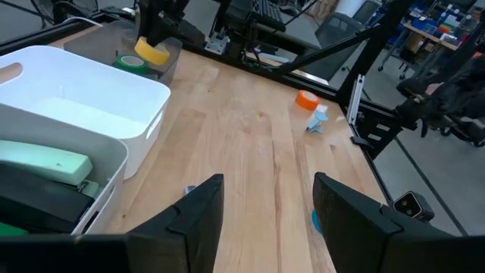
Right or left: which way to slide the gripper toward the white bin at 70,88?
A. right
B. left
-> B
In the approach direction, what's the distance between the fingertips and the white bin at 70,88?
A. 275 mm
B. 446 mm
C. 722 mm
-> A
